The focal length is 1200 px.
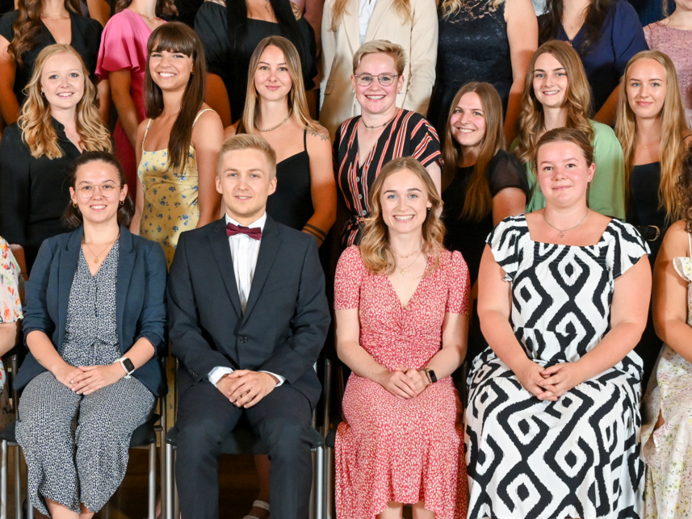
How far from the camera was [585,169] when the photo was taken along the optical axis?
3443mm

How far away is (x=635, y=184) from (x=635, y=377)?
71 centimetres

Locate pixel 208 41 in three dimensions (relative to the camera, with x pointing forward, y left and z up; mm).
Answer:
(4344, 504, 800)

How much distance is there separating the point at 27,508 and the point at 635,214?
7.16 ft

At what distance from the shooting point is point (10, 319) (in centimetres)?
354

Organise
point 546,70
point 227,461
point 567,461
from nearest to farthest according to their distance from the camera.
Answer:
point 567,461, point 546,70, point 227,461

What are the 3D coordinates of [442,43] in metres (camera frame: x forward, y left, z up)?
(4.33, -0.35, 0.78)

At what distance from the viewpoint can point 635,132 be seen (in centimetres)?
392

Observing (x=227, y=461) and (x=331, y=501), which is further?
(x=227, y=461)

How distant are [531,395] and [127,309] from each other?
1.18 meters

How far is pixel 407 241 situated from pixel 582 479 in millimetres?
813

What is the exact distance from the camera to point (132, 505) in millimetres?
4266

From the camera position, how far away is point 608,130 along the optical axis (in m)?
3.94

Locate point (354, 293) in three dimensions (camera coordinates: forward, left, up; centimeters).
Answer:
(350, -2, -10)

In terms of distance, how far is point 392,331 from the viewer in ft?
11.4

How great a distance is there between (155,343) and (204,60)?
108 cm

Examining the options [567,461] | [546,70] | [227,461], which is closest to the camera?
[567,461]

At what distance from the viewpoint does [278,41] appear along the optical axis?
390 centimetres

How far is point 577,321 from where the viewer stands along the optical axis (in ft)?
11.2

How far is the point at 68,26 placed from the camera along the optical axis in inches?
171

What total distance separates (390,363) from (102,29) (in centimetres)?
185

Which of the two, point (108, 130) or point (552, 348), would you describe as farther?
point (108, 130)

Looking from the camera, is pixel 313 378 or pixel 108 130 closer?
pixel 313 378
